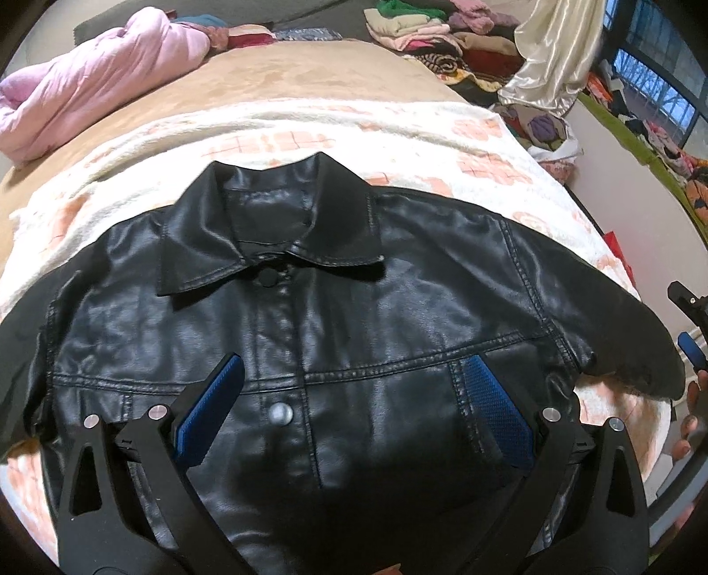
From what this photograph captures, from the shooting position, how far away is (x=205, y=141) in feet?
1.027

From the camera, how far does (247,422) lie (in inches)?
5.71

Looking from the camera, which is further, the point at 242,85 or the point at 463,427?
the point at 242,85

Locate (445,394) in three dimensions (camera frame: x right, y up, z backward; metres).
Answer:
(0.064, -0.077, -0.168)

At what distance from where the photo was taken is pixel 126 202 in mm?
234

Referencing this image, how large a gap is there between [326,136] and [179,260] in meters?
0.265

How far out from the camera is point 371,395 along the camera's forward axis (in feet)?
0.547

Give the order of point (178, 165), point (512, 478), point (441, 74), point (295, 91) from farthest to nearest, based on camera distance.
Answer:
point (441, 74) > point (295, 91) > point (178, 165) > point (512, 478)

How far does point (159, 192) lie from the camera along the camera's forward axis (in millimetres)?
250

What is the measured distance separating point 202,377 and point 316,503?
0.111m

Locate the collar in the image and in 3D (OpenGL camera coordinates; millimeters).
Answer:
[275, 230], at (-66, 43, -219)

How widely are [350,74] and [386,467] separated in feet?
2.733

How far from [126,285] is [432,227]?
28.2cm

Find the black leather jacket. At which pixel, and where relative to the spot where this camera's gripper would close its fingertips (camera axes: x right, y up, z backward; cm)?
(336, 309), offset (-1.2, 1.5, -6.6)

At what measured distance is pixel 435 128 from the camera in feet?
1.373

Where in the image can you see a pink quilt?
(89,92)

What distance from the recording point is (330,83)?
0.524m

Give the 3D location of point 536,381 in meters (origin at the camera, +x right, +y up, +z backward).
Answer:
(0.138, -0.076, -0.162)

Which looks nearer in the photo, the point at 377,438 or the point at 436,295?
the point at 377,438

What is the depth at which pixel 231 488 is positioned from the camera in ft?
0.386
